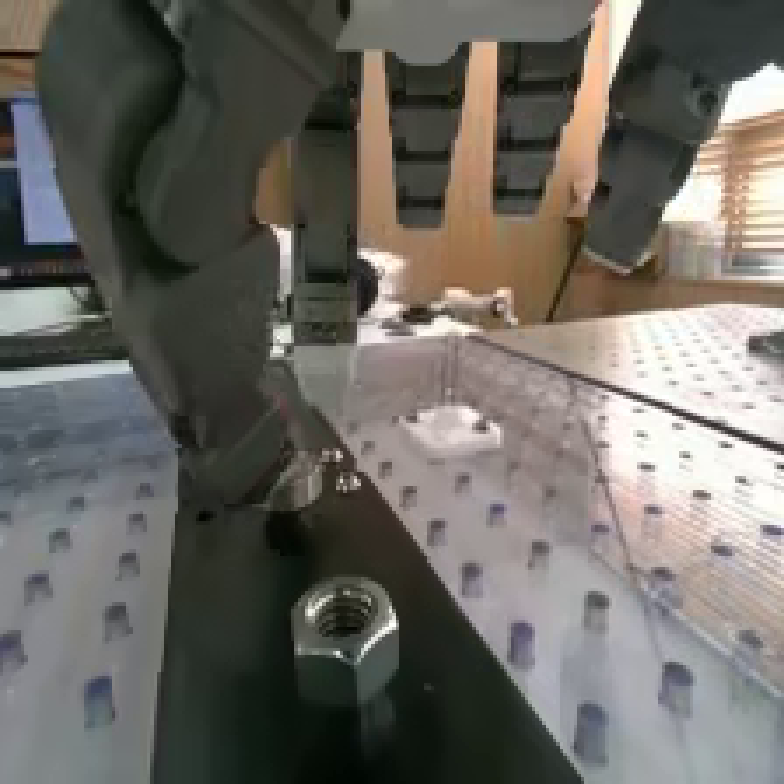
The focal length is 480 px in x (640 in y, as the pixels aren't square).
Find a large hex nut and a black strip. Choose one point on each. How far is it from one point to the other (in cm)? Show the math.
Large hex nut: at (344, 645), depth ~ 7.9 cm
Black strip: at (439, 701), depth ~ 9.3 cm
Gap in the image plane ~ 2.2 cm
Depth gap = 9.3 - 7.9 = 1.4 cm
Straight-line distance = sqrt(gap in the image plane**2 + depth gap**2) = sqrt(2.2**2 + 1.4**2) = 2.6 cm
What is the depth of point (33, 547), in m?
0.163
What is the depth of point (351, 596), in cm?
9.2
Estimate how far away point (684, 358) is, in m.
0.364
